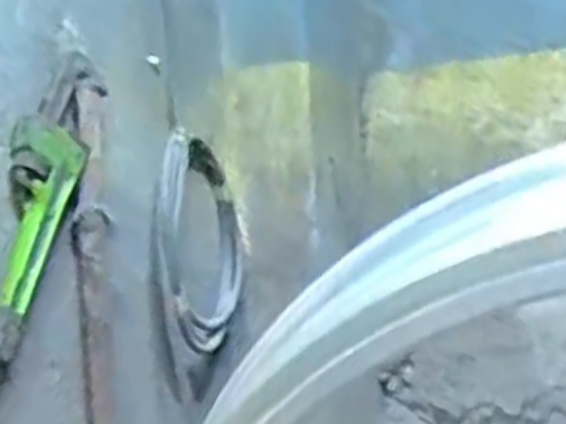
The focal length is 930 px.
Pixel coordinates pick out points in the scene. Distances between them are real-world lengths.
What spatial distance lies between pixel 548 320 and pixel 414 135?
0.278 metres

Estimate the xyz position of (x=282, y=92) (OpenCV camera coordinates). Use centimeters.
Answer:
(-0.1, -13.3, 104.1)

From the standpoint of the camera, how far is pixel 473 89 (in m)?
1.155

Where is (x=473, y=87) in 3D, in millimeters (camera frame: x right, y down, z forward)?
(235, -153, 1154)

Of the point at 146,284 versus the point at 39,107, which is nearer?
the point at 39,107

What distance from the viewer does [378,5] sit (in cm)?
118.3

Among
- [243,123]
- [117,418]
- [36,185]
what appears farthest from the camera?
[243,123]

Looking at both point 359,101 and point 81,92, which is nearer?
point 81,92

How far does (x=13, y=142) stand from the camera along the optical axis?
748 millimetres

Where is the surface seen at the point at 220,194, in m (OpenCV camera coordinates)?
(-0.069, -0.019, 1.030)

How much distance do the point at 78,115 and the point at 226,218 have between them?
0.906 ft

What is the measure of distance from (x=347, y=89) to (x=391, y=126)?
9.2 cm

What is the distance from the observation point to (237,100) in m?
1.051

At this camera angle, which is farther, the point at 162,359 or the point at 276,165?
the point at 276,165

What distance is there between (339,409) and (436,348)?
14.1 cm

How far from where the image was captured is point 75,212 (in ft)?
2.586

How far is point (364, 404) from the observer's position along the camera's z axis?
1.136 m

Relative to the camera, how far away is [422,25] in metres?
1.187

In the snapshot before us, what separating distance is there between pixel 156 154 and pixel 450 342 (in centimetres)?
44.7

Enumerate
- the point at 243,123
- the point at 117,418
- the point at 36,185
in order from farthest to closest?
the point at 243,123 → the point at 117,418 → the point at 36,185

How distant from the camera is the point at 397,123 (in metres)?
1.177

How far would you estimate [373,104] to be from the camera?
46.55 inches

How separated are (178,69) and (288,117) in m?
0.138
